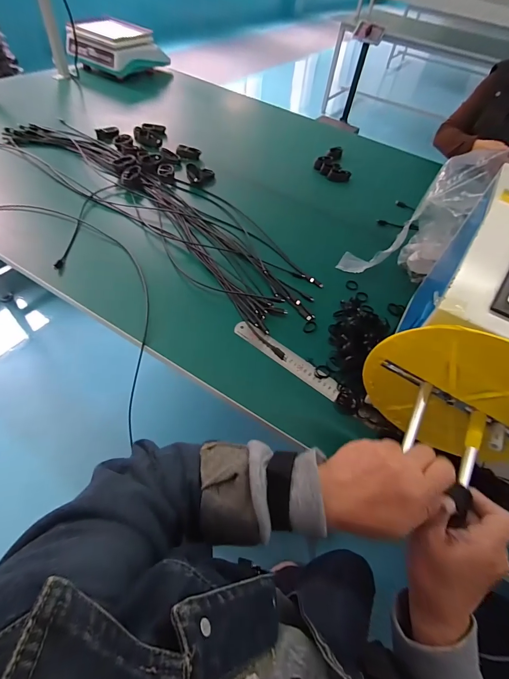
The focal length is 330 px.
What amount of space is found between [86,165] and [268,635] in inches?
42.32

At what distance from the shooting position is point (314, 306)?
65.8 cm

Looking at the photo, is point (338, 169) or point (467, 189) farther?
point (338, 169)

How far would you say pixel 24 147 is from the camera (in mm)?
942

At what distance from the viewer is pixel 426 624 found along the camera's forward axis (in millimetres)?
268

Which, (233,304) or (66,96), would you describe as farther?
(66,96)

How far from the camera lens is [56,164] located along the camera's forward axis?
898 millimetres

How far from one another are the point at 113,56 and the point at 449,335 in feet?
5.596

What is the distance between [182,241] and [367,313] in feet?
1.440

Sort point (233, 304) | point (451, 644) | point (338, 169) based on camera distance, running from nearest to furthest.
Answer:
1. point (451, 644)
2. point (233, 304)
3. point (338, 169)

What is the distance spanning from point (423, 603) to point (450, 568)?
0.132ft

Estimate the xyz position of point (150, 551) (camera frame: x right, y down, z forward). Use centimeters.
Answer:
(-7.8, 15.8, 24.3)

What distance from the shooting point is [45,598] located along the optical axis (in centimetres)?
14.5

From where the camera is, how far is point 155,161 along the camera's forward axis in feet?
3.057

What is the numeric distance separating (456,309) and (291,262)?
0.433m

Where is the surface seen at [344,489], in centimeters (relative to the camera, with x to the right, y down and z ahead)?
(7.8, 13.0, 28.2)

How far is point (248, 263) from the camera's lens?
70.3 centimetres

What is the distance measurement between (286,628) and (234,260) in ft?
1.995

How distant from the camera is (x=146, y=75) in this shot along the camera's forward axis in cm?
149.7

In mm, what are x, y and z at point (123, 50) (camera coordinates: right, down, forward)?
(-526, -1162, 1310)

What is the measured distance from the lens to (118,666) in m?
0.147

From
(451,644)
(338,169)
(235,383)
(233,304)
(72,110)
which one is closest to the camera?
(451,644)
